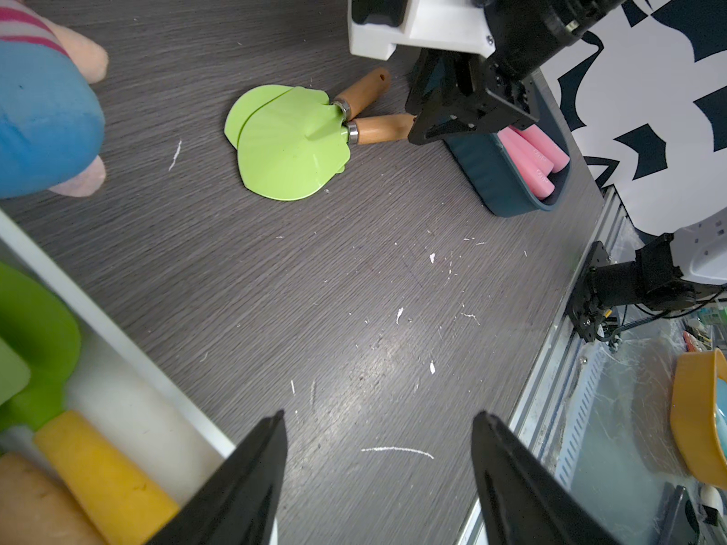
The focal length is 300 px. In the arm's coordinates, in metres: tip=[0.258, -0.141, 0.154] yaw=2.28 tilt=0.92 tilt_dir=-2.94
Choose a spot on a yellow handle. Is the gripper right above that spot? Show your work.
Yellow handle: at (127, 506)
Spot straight below the gripper: (265, 396)
Error right in the picture ≈ -0.065 m
Error up in the picture ≈ -0.035 m
Picture right, in the arm's axes = (cos(yaw), sin(yaw)) = (cos(2.28), sin(2.28)) = (-0.651, 0.759)
Picture up, in the arm's axes = (-sin(yaw), cos(yaw)) = (-0.759, -0.651)
Move = error right × picture right + error up × picture up = -0.065 × (-0.651, 0.759) + (-0.035) × (-0.759, -0.651) = (0.069, -0.027) m
Goal = tip + move = (0.258, -0.141) + (0.069, -0.027) = (0.327, -0.168) m
Length of the move = √(0.069² + (-0.027)²) = 0.074 m
Lined up (within 0.02 m)? 0.074 ≥ 0.02, so no
